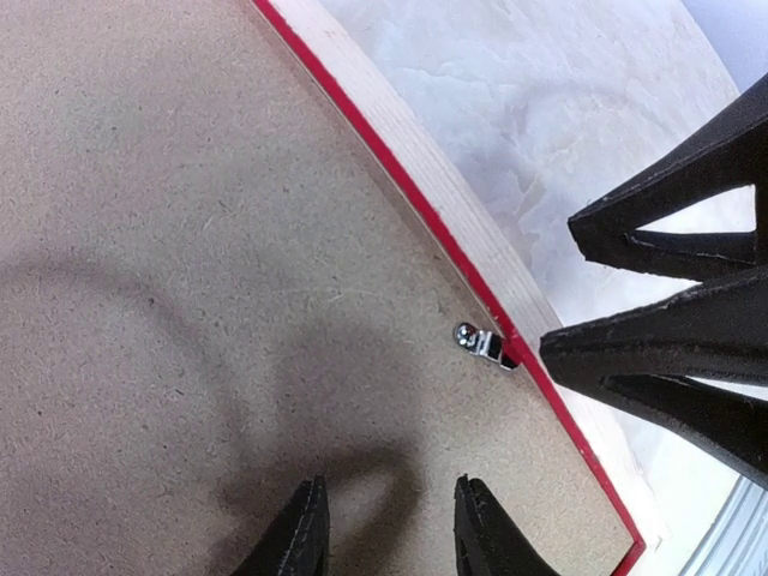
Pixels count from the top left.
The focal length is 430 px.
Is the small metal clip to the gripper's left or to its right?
right
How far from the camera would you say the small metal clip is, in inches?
4.7 in
